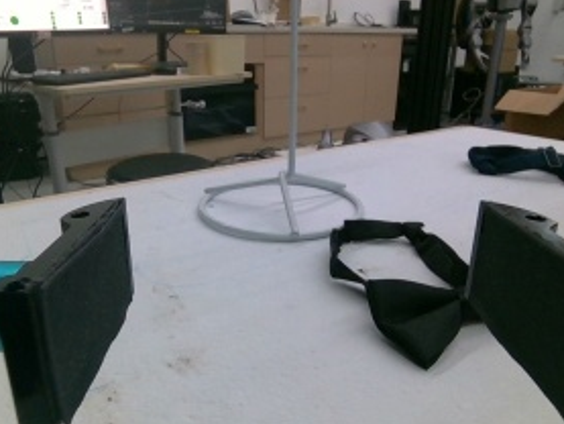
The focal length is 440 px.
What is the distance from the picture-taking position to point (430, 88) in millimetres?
1503

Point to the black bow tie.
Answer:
(406, 304)

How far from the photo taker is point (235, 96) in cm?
298.3

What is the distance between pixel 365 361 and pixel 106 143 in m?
1.898

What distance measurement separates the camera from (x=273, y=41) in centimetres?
291.7

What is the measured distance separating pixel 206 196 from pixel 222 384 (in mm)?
225

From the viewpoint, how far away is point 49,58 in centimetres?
225.4

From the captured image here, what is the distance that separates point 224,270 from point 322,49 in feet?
10.093

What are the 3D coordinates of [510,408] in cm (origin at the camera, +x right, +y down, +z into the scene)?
(8.8, 7.6, 17.7)

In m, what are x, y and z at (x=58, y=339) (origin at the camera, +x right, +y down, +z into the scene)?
(-0.034, 0.019, 0.065)

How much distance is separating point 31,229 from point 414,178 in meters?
0.354

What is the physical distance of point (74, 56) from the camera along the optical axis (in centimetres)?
226.0

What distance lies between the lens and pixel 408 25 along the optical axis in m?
3.738

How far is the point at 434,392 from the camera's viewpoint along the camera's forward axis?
184 mm

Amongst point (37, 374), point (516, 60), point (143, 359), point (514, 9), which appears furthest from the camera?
point (516, 60)

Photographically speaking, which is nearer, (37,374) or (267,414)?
(37,374)

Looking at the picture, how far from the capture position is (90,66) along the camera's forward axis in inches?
91.37

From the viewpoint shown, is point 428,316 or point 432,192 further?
point 432,192
